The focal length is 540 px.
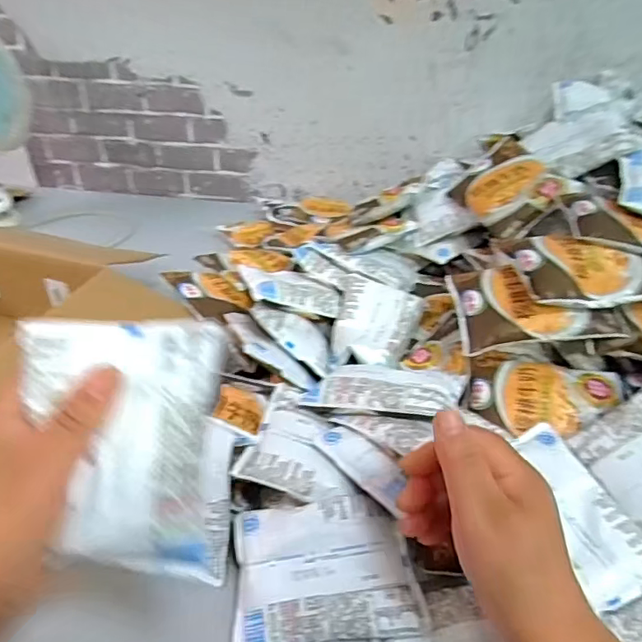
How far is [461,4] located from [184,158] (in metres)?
0.511

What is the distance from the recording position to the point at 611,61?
0.762m

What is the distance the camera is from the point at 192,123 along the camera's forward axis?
0.929 meters

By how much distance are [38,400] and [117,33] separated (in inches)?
32.09

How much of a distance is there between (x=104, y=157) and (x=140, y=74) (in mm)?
178

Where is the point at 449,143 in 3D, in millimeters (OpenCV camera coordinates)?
(202, -278, 851)

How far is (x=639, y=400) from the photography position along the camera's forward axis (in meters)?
0.414

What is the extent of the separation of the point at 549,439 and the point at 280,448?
0.212 metres

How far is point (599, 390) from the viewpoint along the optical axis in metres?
0.459

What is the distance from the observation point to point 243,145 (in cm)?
93.2

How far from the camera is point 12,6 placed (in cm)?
88.3

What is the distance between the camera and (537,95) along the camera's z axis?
0.800 m

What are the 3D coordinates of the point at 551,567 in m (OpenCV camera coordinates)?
(0.119, 0.127, 0.280)

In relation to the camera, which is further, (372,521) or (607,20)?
(607,20)

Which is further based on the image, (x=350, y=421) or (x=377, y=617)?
(x=350, y=421)

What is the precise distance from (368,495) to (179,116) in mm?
767

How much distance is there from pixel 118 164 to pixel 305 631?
895 mm

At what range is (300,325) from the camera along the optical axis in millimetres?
546

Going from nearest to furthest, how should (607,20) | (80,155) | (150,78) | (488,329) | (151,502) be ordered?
(151,502) → (488,329) → (607,20) → (150,78) → (80,155)

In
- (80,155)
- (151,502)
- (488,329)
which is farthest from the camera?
(80,155)

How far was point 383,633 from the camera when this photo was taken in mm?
354

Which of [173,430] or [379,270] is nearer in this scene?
[173,430]

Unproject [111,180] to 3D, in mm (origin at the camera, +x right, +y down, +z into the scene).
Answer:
(-396, -266, 1029)
